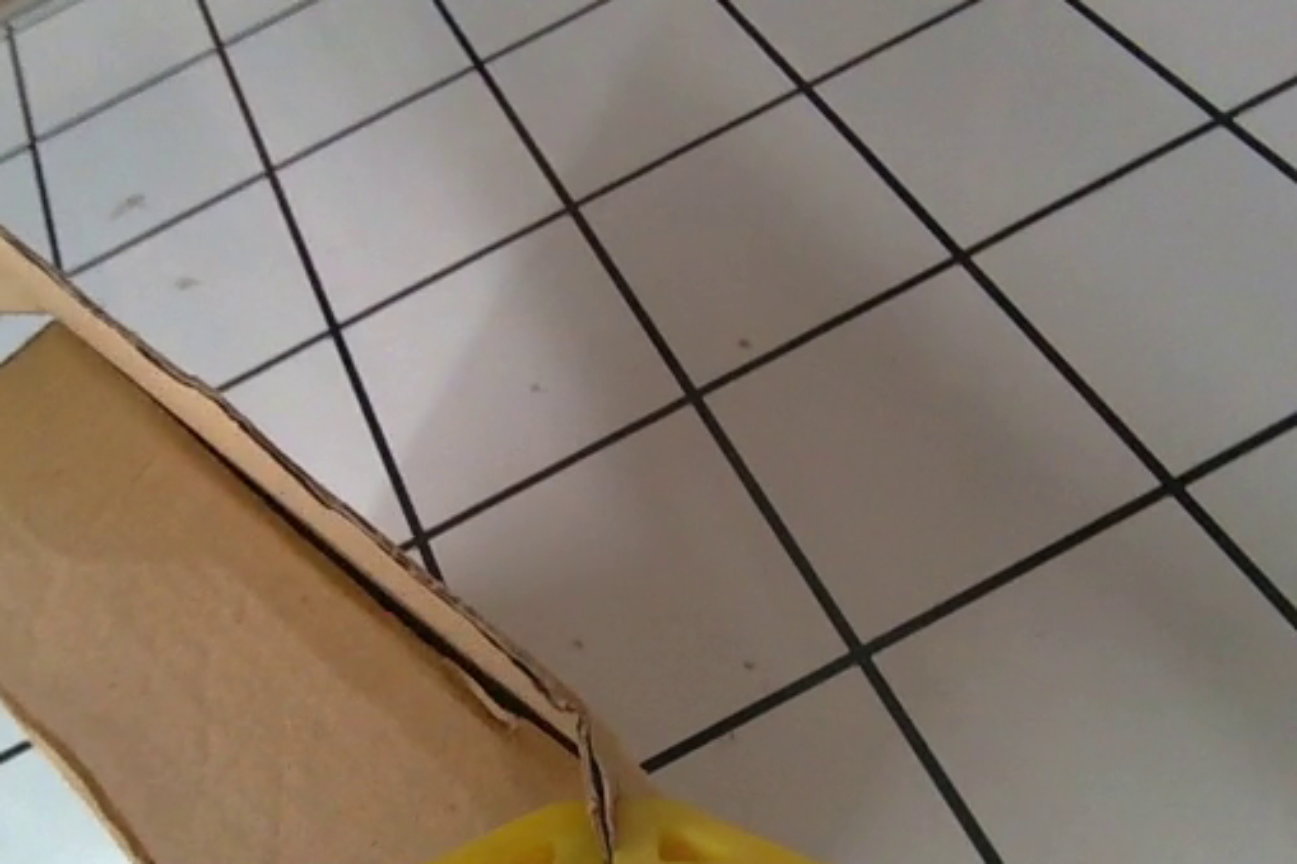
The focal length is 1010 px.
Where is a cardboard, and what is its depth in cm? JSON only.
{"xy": [289, 722], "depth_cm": 13.4}
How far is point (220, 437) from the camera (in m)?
0.15
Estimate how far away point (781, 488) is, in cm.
30.7
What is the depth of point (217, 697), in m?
0.14
